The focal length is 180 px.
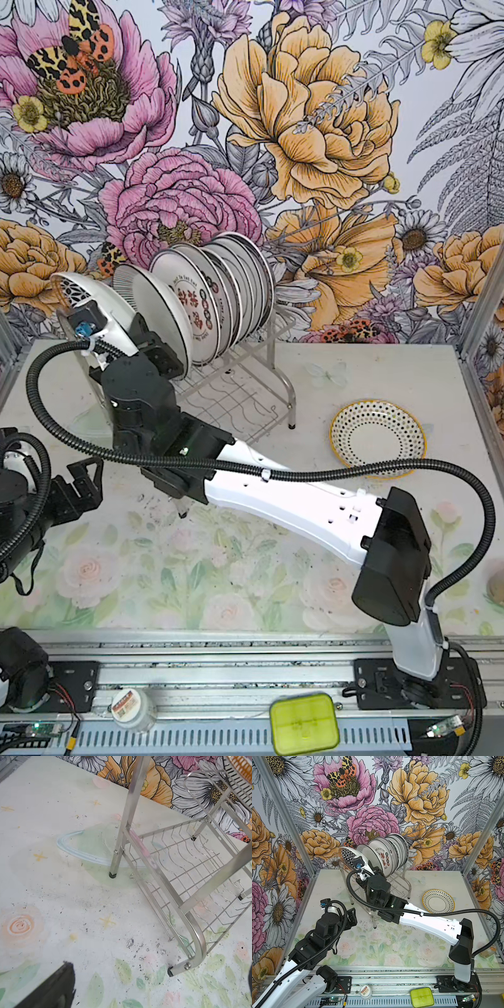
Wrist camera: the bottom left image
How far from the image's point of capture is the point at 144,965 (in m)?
0.34

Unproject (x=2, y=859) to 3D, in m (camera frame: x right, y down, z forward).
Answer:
(-0.222, -0.041, 0.385)

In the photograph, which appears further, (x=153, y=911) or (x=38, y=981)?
(x=153, y=911)

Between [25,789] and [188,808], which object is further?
[188,808]

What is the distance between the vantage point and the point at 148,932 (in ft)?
1.22

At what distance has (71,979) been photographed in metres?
0.10

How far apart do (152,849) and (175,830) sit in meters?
0.13

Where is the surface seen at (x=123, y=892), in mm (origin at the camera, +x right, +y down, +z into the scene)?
(-1, 21, 405)

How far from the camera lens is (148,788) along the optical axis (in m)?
0.58

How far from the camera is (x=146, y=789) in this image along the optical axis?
1.900 ft

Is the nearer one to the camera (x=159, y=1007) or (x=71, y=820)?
(x=159, y=1007)

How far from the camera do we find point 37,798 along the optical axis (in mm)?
477

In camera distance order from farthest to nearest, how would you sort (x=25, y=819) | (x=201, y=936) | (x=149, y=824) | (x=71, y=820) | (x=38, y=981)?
(x=149, y=824)
(x=71, y=820)
(x=25, y=819)
(x=38, y=981)
(x=201, y=936)

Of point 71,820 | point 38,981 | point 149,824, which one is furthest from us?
point 149,824

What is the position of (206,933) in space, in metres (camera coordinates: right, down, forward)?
(0.194, 0.115, 0.399)

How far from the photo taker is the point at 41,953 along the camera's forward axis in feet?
1.06

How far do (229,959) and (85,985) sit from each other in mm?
308

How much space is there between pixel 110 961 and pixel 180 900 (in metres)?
0.17

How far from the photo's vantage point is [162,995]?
323 mm

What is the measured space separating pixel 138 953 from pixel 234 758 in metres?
0.33

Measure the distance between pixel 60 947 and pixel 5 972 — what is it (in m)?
0.07

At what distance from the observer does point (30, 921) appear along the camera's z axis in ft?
1.12

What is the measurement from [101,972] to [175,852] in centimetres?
34.7
